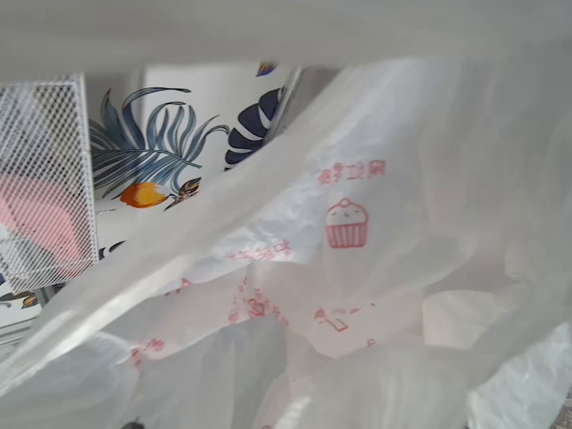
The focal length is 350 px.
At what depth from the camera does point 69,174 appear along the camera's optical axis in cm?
36.2

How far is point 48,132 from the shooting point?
1.059 feet

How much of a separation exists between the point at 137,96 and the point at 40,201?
182 mm

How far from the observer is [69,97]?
1.000ft

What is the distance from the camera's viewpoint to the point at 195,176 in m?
0.686

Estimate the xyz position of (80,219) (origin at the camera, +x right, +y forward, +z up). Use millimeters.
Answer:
(-241, 421, -8)

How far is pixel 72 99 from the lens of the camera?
0.307 metres

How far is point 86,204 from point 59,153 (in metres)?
0.078

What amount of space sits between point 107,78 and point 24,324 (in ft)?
2.067

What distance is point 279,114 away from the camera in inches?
24.50

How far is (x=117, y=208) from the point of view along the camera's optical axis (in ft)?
2.137

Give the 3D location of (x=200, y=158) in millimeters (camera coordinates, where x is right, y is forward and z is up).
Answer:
(-155, 654, 92)

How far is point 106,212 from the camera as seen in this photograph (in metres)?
0.648

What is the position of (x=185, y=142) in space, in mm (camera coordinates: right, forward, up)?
(-169, 605, 109)

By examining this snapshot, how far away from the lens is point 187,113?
1.832 ft
